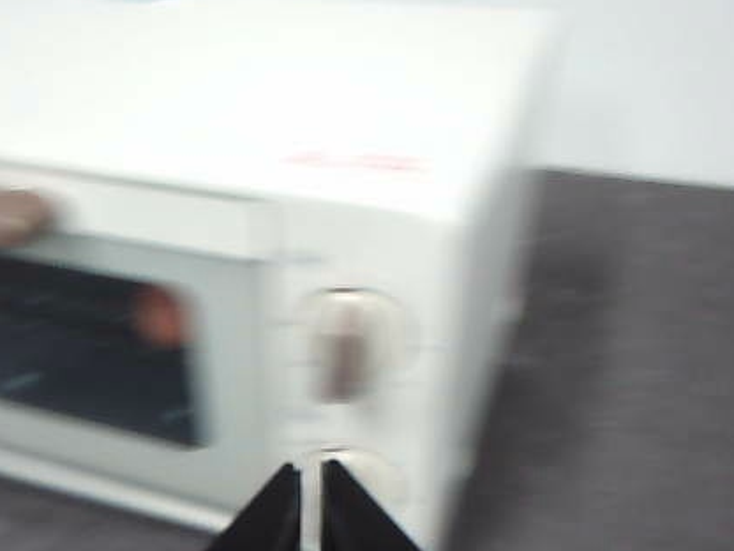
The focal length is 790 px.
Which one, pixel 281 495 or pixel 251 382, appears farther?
pixel 251 382

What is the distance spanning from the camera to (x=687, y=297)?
553 mm

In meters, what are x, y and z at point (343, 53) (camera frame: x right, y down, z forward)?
(-0.011, -0.098, 0.354)

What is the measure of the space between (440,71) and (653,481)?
23.6 centimetres

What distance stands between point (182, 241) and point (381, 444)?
104 mm

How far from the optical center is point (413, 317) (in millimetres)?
258

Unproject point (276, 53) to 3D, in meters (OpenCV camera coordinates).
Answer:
(-0.041, -0.099, 0.356)

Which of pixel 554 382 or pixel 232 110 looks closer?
pixel 232 110

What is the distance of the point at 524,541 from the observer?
0.384m

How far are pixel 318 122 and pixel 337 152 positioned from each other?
0.089 ft

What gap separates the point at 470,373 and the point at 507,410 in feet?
0.465

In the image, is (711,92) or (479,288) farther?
(711,92)

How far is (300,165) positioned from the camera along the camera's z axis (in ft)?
0.861

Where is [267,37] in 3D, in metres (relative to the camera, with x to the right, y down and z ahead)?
(-0.047, -0.112, 0.376)

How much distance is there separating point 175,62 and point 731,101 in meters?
0.469

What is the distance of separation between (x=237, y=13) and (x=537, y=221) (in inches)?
12.47

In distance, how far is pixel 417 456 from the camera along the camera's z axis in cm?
29.0

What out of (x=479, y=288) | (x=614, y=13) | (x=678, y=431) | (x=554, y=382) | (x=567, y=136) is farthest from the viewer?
(x=567, y=136)

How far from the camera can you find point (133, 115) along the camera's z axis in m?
0.299

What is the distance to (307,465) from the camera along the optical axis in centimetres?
31.3

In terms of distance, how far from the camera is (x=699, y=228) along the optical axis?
0.627 m

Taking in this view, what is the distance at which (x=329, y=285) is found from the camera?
10.30 inches

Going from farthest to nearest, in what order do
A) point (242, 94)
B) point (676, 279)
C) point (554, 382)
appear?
point (676, 279)
point (554, 382)
point (242, 94)
